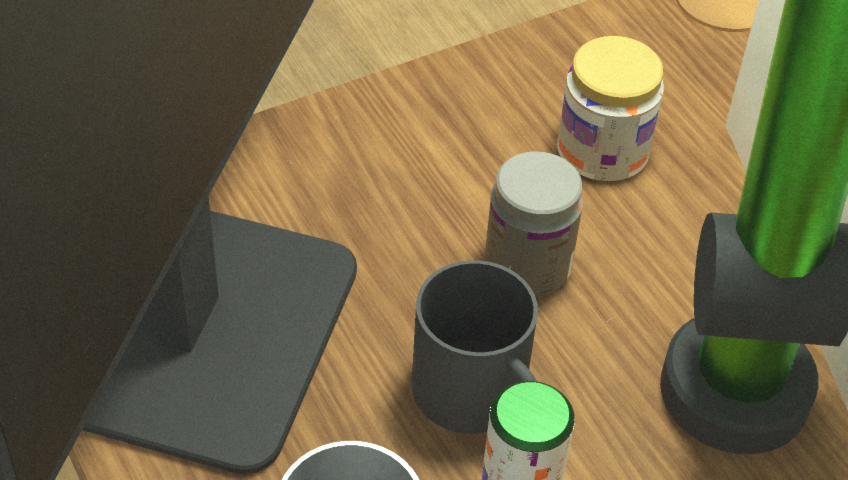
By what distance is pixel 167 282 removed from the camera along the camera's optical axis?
1.058m

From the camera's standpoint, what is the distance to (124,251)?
2.948 ft

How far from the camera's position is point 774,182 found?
3.091 ft

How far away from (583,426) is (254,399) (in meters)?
0.239

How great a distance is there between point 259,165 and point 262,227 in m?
0.078

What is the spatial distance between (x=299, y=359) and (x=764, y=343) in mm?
335

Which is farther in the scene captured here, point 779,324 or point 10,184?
point 779,324

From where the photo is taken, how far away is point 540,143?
128.5 cm

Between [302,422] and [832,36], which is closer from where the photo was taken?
[832,36]

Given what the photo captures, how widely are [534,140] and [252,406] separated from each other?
1.182ft

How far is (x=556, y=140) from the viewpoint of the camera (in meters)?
1.288

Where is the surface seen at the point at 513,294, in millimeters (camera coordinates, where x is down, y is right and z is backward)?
(39, 64, -1079)

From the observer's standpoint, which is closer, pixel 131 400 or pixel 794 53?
pixel 794 53

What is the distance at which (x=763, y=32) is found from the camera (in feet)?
3.938

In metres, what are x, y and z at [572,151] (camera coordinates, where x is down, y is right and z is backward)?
(-0.073, 0.122, -1.245)

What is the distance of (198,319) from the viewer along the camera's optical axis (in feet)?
3.649

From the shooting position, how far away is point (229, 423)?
1.074 metres
